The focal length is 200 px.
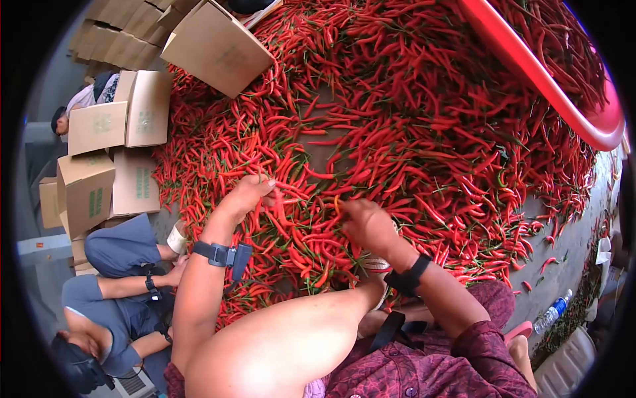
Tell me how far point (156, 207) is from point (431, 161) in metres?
1.094

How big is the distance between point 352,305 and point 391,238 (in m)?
0.130

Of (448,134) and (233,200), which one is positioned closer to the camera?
(233,200)

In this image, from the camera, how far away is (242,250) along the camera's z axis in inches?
13.01

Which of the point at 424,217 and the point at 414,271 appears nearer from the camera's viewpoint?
the point at 414,271

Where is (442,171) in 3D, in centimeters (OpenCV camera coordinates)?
(26.0, -7.4, 39.6)

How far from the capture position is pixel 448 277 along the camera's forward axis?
273 millimetres

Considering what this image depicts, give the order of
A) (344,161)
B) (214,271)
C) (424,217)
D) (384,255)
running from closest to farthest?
(214,271) < (384,255) < (424,217) < (344,161)

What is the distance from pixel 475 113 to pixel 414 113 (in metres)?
0.143

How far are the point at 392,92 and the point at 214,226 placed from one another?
0.438 m

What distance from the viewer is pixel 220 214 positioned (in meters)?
0.294

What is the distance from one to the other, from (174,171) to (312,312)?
30.84 inches

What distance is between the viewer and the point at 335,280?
0.478 metres

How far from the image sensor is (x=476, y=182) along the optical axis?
342mm

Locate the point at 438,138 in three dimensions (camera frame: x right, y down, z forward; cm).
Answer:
(22.9, -13.5, 35.4)

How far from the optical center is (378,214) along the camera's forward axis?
36.6cm

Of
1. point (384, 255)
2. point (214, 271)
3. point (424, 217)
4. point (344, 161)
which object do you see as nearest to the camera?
point (214, 271)

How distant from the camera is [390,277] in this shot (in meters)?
0.363

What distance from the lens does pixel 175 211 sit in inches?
28.10

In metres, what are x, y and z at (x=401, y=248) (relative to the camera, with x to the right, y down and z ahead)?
(0.130, 0.074, 0.327)

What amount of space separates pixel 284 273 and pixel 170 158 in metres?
0.663

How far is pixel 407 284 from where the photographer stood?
0.328 metres
